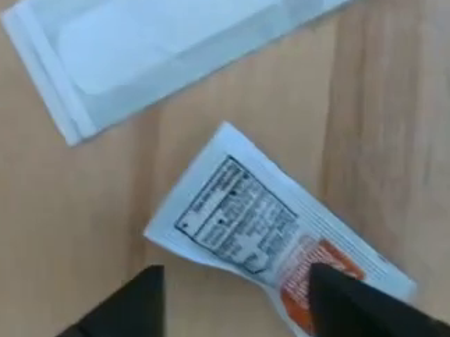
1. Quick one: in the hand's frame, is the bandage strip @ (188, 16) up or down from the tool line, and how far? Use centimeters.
6.0 centimetres up
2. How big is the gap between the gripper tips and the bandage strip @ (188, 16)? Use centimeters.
around 6.3 centimetres
